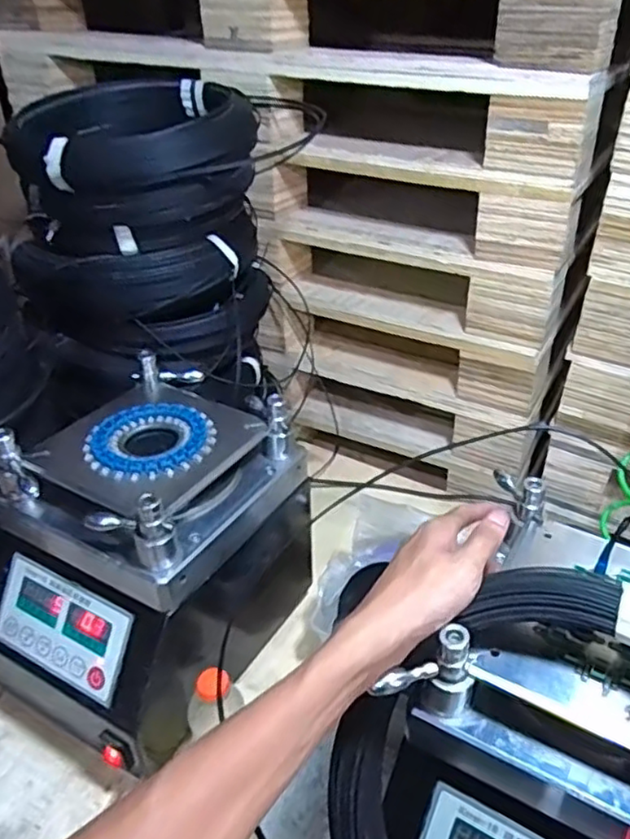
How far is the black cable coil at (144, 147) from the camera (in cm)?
87.7
